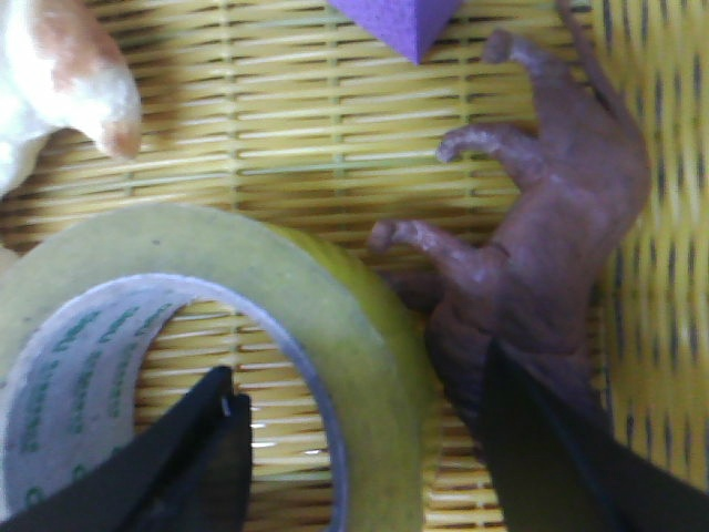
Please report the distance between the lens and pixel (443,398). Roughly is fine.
Its depth is about 157 mm.
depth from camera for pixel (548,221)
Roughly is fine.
Approximately 133 mm.
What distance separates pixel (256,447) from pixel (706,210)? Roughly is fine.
~137 mm
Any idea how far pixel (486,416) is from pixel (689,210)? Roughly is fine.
I get 70 mm.
